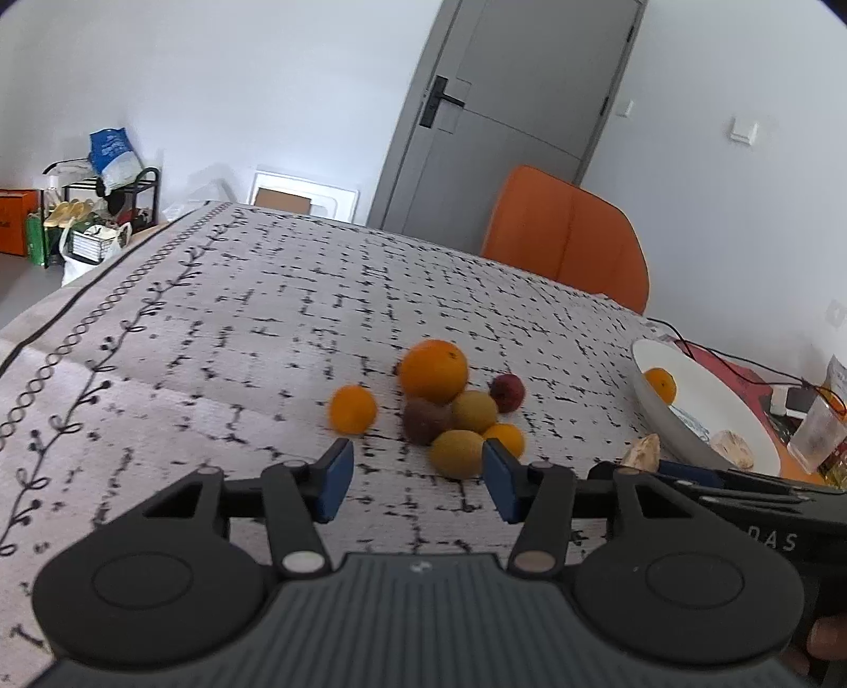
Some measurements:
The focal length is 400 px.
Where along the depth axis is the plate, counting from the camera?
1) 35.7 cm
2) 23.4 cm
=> 1
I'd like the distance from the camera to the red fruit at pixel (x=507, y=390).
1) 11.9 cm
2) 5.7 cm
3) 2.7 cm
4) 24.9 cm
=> 4
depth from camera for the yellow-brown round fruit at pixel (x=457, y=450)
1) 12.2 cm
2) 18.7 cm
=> 2
